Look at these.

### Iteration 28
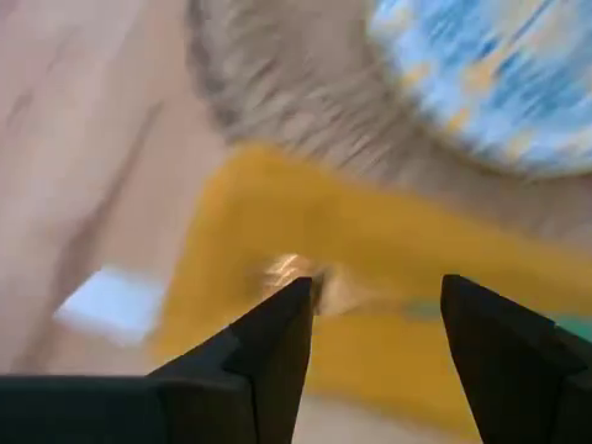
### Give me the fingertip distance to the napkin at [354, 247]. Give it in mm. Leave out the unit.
112


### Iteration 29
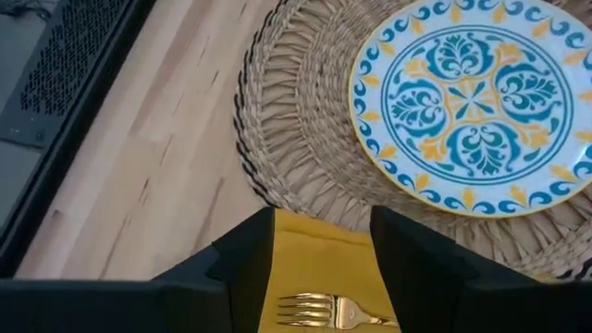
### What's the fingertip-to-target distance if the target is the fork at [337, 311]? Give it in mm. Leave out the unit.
155

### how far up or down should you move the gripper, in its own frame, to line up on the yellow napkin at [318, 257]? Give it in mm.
92 down


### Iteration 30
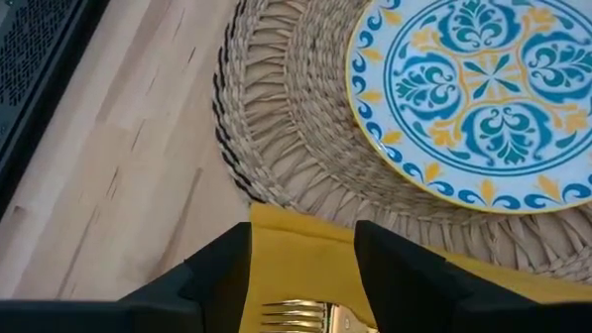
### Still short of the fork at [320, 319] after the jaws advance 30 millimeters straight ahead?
Yes.


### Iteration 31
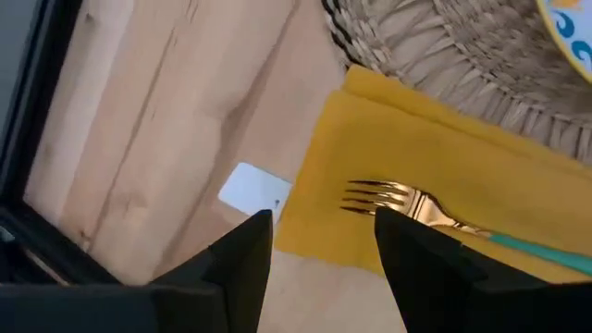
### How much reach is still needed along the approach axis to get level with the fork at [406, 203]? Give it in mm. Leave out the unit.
77


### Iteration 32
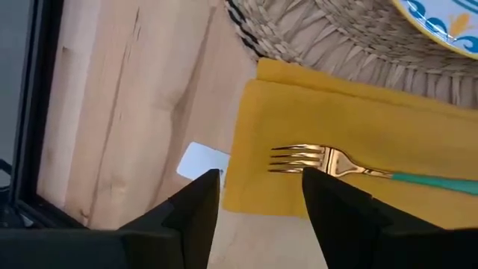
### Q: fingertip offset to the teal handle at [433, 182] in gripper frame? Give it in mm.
126 to the right, 33 down and 53 forward

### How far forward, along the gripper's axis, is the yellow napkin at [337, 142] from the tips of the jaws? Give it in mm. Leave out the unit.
77

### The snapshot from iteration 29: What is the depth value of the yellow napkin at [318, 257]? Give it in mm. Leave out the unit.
239


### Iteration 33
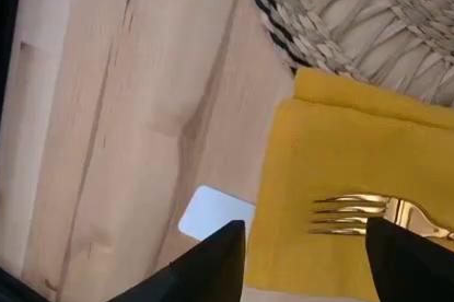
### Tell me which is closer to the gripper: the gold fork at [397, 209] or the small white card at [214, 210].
gold fork

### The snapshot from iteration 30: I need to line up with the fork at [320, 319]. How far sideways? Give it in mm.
18 to the right

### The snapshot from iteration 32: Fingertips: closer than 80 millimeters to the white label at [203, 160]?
No.

